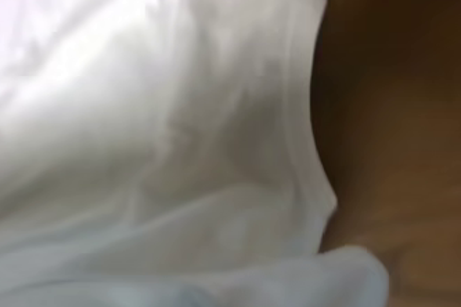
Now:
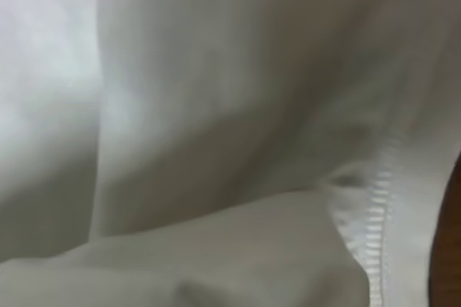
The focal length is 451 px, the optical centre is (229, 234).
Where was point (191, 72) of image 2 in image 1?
[206, 52]
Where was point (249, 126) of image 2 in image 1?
[229, 72]
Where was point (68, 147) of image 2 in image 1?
[155, 91]
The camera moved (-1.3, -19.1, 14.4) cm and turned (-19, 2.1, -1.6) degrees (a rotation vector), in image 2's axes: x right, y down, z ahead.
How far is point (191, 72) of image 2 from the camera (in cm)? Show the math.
In image 1: (206, 52)
Lens distortion: small
Corrected for the turn = (206, 52) rotated by (19, -2.1, 1.6) degrees = (191, -160)
Shift in y = -160 − 72 = -232 px
Pixels from centre = -160 − 234 = -394 px
Depth = (focal length × move down − pixels from centre × move ahead) ÷ shift = (451 × (-19.1) − (-394) × 14.4) ÷ (-232) = (-8614.1 − (-5673.6)) ÷ (-232) = -2940.5 ÷ (-232) = 12.7 cm
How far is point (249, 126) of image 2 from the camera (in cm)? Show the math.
In image 1: (229, 72)
Lens distortion: small
Corrected for the turn = (229, 72) rotated by (19, -2.1, 1.6) degrees = (218, -128)
Shift in y = -128 − 126 = -254 px
Pixels from centre = -128 − 234 = -362 px
Depth = (focal length × move down − pixels from centre × move ahead) ÷ shift = (451 × (-19.1) − (-362) × 14.4) ÷ (-254) = (-8614.1 − (-5212.8)) ÷ (-254) = -3401.3 ÷ (-254) = 13.4 cm
